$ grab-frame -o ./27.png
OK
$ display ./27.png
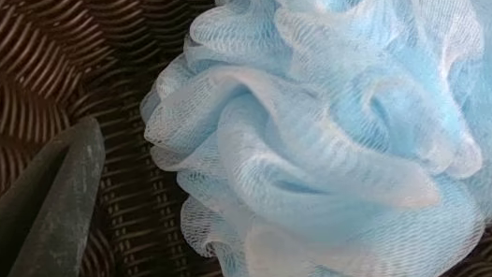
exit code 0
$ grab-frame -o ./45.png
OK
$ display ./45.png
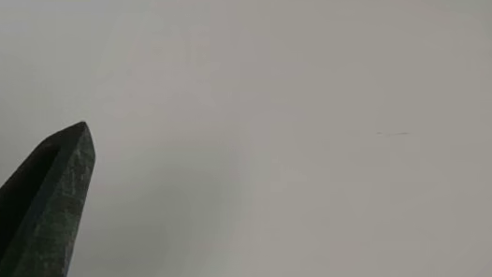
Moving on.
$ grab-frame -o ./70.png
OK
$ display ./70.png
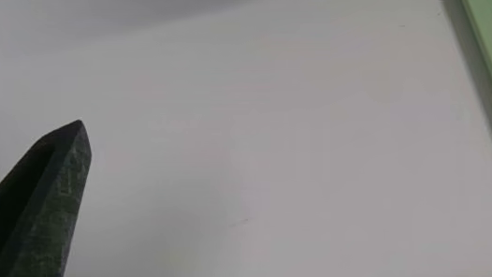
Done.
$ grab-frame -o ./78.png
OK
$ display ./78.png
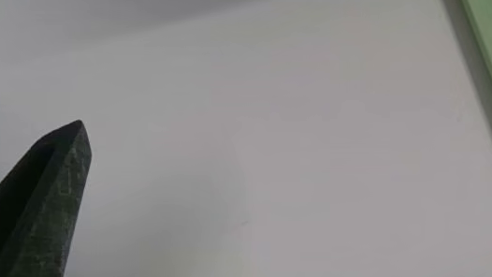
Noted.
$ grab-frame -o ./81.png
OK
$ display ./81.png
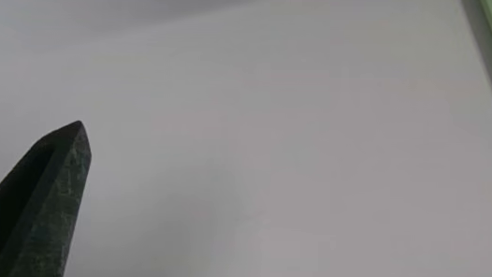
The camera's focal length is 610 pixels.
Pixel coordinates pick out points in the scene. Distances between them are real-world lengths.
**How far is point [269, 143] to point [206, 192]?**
43 millimetres.

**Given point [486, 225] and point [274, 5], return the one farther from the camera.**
Point [274, 5].

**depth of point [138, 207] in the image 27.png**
264 millimetres.

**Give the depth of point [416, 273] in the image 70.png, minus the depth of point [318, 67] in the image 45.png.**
-50 millimetres.

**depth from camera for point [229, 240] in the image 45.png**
313 millimetres.

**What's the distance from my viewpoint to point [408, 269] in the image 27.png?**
177 millimetres.

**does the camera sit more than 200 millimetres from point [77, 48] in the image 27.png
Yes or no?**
Yes.

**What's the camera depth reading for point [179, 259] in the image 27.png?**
260 millimetres.

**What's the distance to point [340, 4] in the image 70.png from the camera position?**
348 millimetres.

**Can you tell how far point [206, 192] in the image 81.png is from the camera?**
322 millimetres.

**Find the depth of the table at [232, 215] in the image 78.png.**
316 millimetres.

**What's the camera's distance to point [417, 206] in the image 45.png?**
312 millimetres.

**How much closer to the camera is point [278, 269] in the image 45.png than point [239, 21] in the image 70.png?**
46 millimetres.

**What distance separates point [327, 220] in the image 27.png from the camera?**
173 millimetres.

